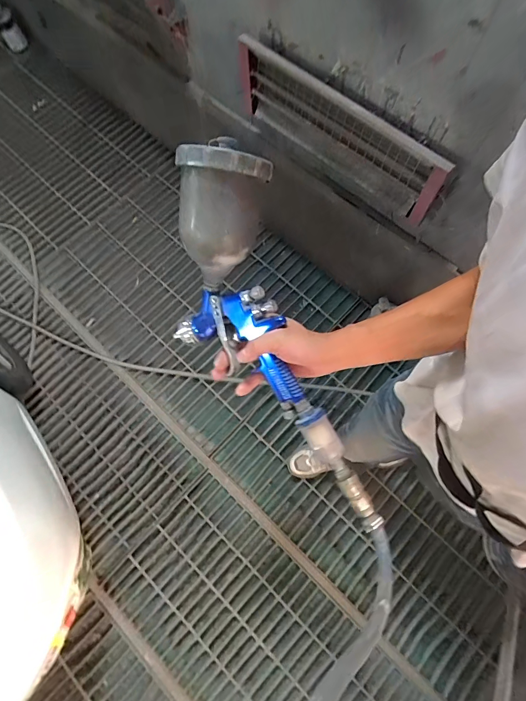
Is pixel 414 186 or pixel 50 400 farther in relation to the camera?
pixel 50 400

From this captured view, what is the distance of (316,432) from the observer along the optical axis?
1.409 ft

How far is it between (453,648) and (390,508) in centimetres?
44.2

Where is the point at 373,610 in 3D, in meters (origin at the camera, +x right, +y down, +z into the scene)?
(0.365, 0.862, 1.216)

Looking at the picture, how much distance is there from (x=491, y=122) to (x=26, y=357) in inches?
63.52

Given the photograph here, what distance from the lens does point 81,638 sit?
3.900ft

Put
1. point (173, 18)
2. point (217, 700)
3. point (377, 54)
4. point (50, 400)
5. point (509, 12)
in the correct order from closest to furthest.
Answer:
point (509, 12) < point (377, 54) < point (173, 18) < point (217, 700) < point (50, 400)

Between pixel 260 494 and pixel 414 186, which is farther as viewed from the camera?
pixel 260 494

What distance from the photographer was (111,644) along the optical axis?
3.906 ft

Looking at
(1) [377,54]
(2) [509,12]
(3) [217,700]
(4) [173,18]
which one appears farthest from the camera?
(3) [217,700]

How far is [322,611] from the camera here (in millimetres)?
1219

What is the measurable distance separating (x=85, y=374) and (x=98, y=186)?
840 millimetres

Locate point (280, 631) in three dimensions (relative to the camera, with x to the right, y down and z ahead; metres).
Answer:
(0.057, 0.924, 1.204)

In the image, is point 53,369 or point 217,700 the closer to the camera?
point 217,700

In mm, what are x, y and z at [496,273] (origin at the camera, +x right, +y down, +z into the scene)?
(207, -68, 324)

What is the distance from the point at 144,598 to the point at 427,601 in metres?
0.939

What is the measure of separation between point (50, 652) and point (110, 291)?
45.73 inches

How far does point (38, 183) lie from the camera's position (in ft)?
5.246

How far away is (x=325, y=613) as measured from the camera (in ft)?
3.994

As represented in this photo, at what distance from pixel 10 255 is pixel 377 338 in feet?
5.361

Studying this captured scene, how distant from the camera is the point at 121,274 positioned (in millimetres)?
1528

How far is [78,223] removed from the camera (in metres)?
1.582

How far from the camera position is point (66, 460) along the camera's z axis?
4.436 feet
